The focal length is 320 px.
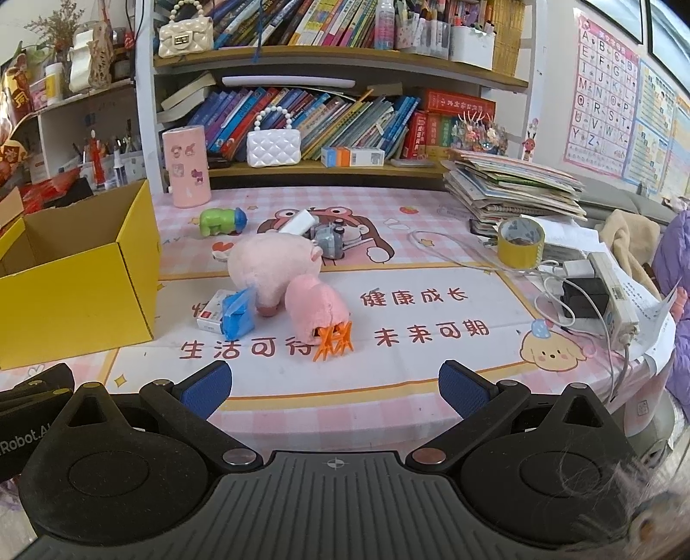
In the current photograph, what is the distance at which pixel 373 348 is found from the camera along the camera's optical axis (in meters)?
0.310

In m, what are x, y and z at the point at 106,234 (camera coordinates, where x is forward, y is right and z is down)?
(0.409, -0.355, -0.081)

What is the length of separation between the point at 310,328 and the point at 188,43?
65.8 centimetres

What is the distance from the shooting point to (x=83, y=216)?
37.4 cm

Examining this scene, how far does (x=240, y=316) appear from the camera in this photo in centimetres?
29.9

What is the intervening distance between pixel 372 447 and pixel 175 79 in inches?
34.66

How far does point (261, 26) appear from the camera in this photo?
1.752ft

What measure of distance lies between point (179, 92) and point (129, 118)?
0.288 meters

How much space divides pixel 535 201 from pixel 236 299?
22.41 inches

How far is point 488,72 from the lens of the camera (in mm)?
587

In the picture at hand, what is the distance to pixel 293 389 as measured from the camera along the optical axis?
0.876 ft

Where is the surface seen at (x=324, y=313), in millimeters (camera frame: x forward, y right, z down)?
(276, -7, 23)

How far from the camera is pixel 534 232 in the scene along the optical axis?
1.513 ft

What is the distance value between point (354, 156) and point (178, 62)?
47.2 cm

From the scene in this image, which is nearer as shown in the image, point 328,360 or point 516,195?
point 328,360

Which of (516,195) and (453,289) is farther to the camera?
(516,195)

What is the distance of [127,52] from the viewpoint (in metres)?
0.533

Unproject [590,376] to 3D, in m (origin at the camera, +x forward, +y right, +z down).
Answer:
(0.269, 0.292, 0.103)

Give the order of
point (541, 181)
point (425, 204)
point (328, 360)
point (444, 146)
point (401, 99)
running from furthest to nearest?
1. point (444, 146)
2. point (401, 99)
3. point (425, 204)
4. point (541, 181)
5. point (328, 360)

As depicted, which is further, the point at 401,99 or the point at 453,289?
the point at 401,99

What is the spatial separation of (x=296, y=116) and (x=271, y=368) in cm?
62.9

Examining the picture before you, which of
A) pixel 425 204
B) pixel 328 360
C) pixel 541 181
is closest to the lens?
pixel 328 360

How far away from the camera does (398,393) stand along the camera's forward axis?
267 mm
